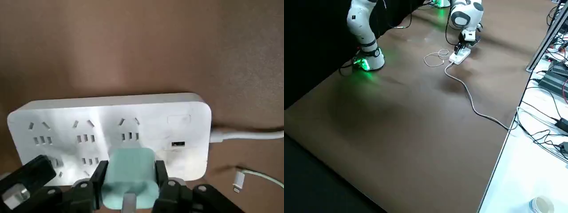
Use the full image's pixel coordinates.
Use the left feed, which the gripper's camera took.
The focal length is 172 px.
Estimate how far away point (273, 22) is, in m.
0.15
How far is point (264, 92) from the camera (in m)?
0.17
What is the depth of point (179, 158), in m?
0.17
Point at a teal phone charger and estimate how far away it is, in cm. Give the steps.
Pixel: (130, 167)
Endpoints: (104, 179), (155, 178)
Apparent span = √((155 - 104)² + (179 - 178)²) = 51 px
True span ≈ 3.7 cm
Depth = focal length · true span / apparent span = 172 · 3.7 / 51 = 12.5 cm
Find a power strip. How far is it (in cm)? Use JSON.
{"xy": [156, 115], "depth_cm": 14.9}
